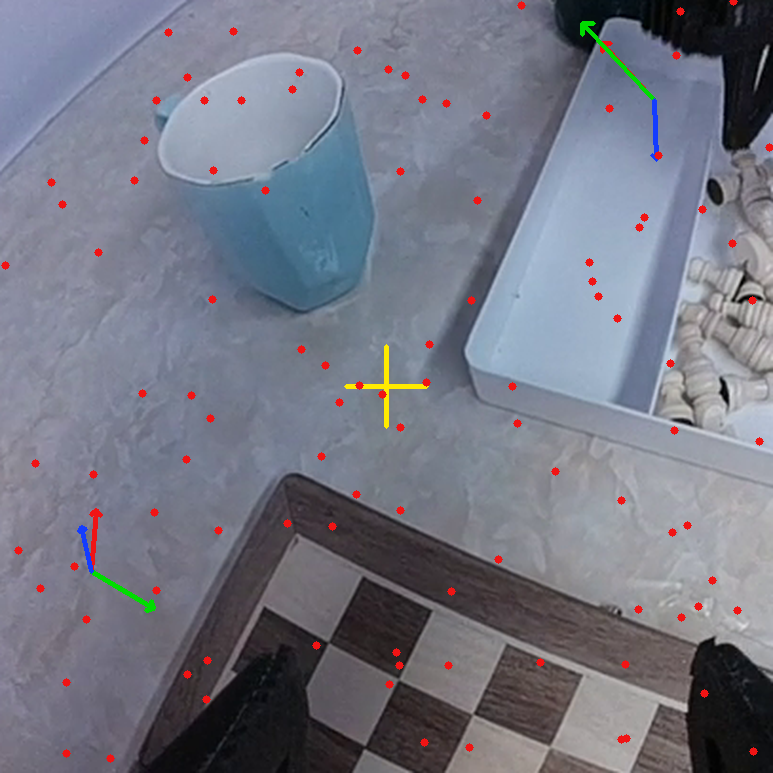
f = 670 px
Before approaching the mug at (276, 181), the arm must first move 3.2 in to the left and 1.5 in up.
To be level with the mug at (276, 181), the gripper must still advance 7.3 in.
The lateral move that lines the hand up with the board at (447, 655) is 0.6 in to the left.
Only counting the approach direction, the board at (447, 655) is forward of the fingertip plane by 3.8 in.
